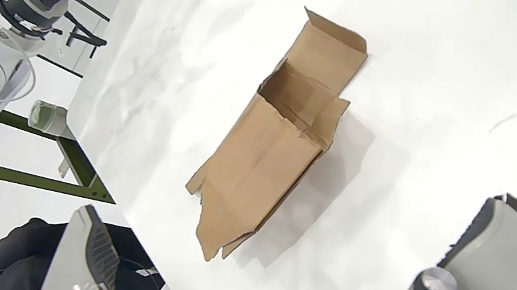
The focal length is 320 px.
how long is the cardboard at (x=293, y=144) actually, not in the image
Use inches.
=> 9.1 in.
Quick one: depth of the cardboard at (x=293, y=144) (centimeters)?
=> 23.6 cm.
